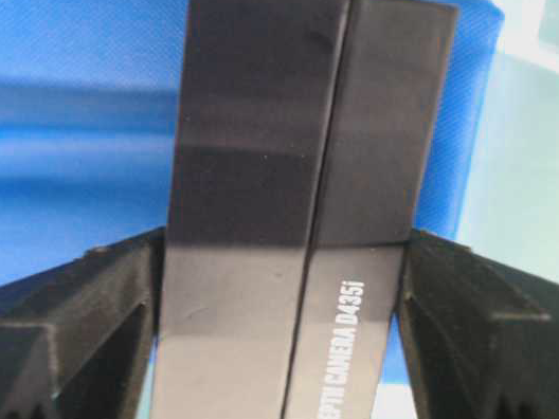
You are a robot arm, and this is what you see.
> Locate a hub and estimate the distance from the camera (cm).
The camera can't see the hub from here.
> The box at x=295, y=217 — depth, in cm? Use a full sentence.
The depth of the box at x=295, y=217 is 14.4 cm.
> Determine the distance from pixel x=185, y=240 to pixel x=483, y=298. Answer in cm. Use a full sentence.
The 3D distance between pixel x=185, y=240 and pixel x=483, y=298 comes to 6.6 cm.
